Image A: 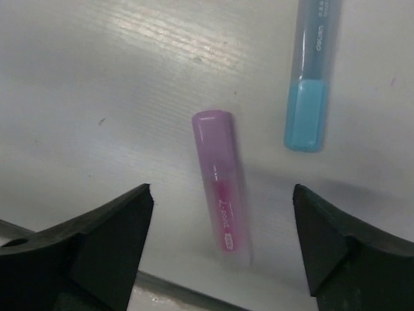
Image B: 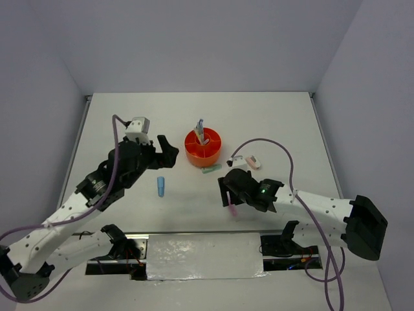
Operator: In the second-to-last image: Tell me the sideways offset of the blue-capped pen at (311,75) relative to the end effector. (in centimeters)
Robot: 5.3 to the right
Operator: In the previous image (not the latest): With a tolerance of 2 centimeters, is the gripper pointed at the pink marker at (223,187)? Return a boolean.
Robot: false
